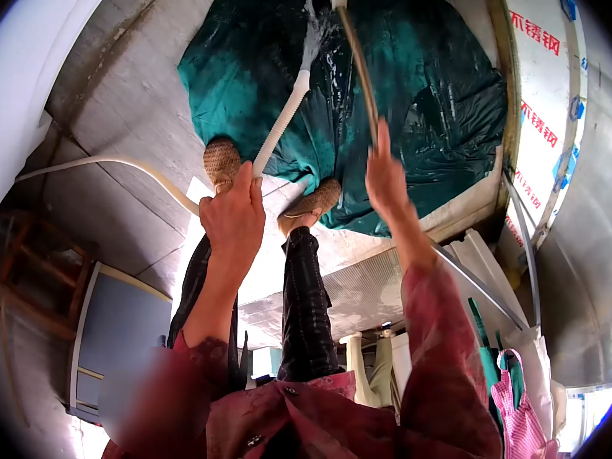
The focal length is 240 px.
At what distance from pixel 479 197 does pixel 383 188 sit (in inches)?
29.60

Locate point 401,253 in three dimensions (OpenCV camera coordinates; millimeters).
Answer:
(135, 34, 312)

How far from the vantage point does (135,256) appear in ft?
2.438

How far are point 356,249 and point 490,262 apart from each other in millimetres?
604

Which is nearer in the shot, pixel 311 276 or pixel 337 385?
pixel 337 385

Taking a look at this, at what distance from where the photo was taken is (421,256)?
0.278 meters

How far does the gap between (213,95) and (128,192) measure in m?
0.411

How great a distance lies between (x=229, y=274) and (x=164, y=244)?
64.6cm

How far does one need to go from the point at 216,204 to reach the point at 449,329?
284mm

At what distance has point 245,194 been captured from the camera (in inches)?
10.40

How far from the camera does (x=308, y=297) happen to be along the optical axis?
50.5 centimetres

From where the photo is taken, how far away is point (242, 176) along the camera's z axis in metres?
0.277

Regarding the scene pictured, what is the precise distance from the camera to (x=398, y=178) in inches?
13.61

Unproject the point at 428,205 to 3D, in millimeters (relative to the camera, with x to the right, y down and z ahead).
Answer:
(459, -87, 790)

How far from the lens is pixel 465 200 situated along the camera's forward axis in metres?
0.785

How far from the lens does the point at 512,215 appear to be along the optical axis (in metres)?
0.731

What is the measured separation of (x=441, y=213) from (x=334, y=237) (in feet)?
1.471

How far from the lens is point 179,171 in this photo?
1.851 feet

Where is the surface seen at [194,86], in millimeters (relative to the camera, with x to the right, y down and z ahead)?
(-221, -287, 369)
